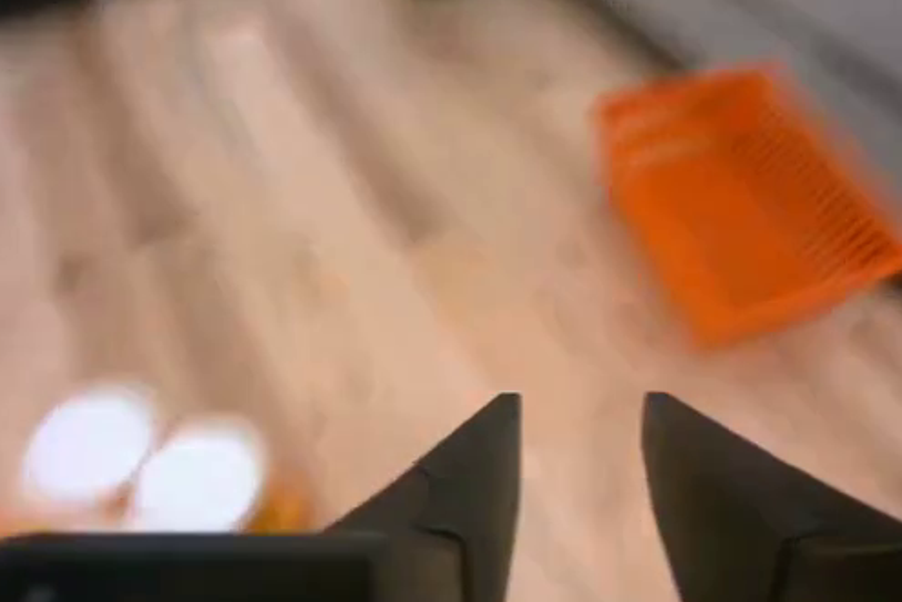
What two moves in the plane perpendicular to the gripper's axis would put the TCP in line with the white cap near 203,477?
left by 12.5 centimeters; down by 7.1 centimeters

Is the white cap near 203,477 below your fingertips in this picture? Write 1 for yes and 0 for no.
1

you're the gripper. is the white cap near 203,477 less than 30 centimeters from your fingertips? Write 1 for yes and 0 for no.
1

